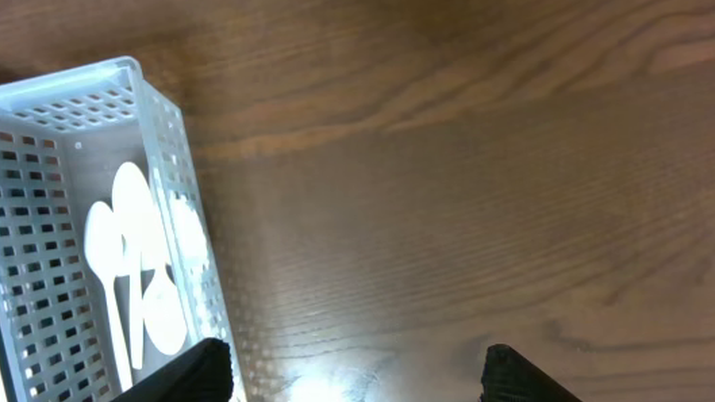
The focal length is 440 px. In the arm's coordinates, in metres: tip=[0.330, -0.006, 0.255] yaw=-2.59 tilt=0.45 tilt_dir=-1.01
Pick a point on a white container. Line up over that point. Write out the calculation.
White container: at (50, 129)
Where the gripper would land: (357, 264)
Error right in the picture ≈ -0.242 m
Error up in the picture ≈ 0.105 m
Picture right, in the arm's axes = (cos(yaw), sin(yaw)) = (cos(-2.59), sin(-2.59)) = (-0.852, -0.524)
Picture up, in the arm's axes = (-sin(yaw), cos(yaw)) = (0.524, -0.852)
Move = error right × picture right + error up × picture up = -0.242 × (-0.852, -0.524) + 0.105 × (0.524, -0.852) = (0.261, 0.037) m
Goal = tip + move = (0.330, -0.006) + (0.261, 0.037) = (0.591, 0.031) m
Length of the move = √(0.261² + 0.037²) = 0.264 m
Lined up before the move (within 0.02 m)? 0.264 ≥ 0.02, so no
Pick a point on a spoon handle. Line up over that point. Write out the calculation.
Spoon handle: at (116, 330)
Where the gripper would land: (357, 264)
Error right in the picture ≈ -0.198 m
Error up in the picture ≈ -0.057 m
Picture right, in the arm's axes = (cos(yaw), sin(yaw)) = (cos(-2.59), sin(-2.59)) = (-0.852, -0.524)
Picture up, in the arm's axes = (-sin(yaw), cos(yaw)) = (0.524, -0.852)
Move = error right × picture right + error up × picture up = -0.198 × (-0.852, -0.524) + (-0.057) × (0.524, -0.852) = (0.139, 0.152) m
Goal = tip + move = (0.330, -0.006) + (0.139, 0.152) = (0.469, 0.146) m
Length of the move = √(0.139² + 0.152²) = 0.206 m
Lined up before the move (within 0.02 m)? 0.206 ≥ 0.02, so no
